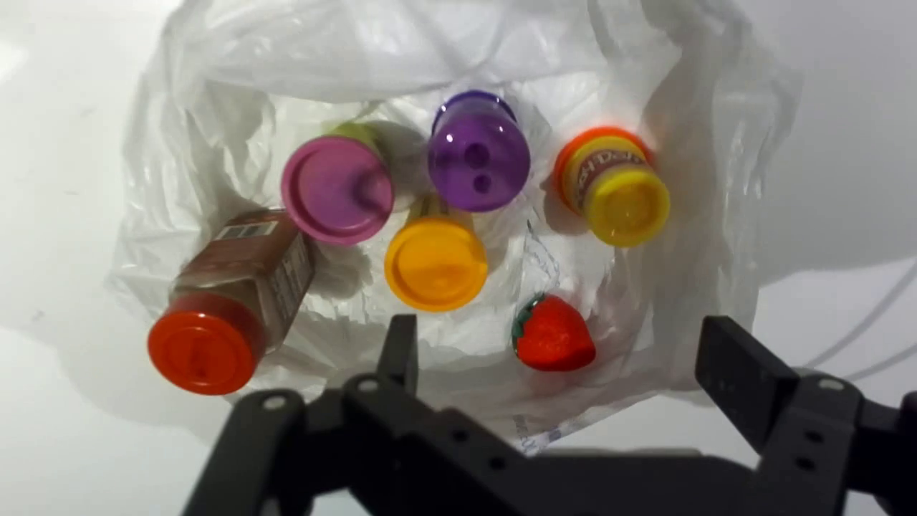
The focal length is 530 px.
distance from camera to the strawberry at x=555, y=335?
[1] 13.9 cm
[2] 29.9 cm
[2]
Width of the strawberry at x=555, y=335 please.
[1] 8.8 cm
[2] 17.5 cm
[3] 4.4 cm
[3]
